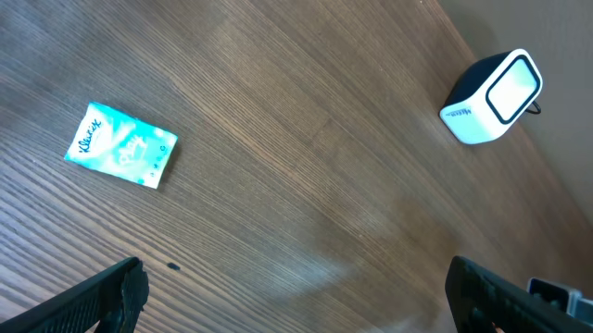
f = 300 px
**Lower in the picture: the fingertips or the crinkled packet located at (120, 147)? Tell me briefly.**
The fingertips are lower in the picture.

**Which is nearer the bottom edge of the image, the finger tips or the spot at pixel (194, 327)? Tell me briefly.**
The spot at pixel (194, 327) is nearer the bottom of the image than the finger tips.

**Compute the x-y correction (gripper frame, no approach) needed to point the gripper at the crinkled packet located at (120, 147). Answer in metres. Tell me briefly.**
The gripper should go 0.147 m left and 0.023 m down.

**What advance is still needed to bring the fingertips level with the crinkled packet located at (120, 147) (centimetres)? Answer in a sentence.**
The crinkled packet located at (120, 147) lies ahead of the gripper tips, along the gripper axis, by 16.1 cm.

